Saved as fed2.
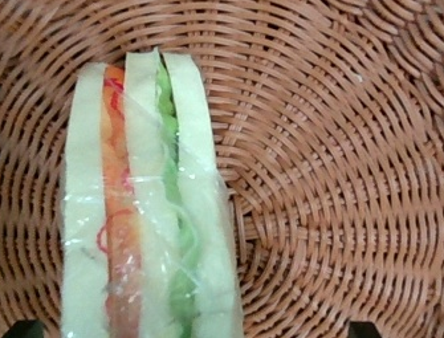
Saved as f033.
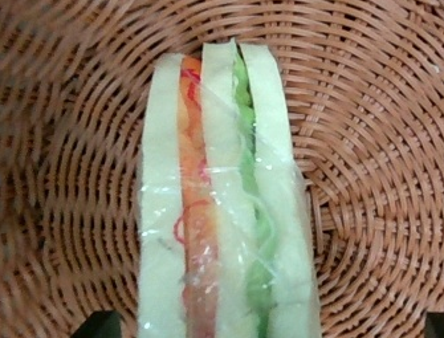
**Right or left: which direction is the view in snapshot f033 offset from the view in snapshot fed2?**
Left.

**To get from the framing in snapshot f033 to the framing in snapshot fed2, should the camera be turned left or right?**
Right.

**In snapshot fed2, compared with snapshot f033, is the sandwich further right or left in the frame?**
Left.

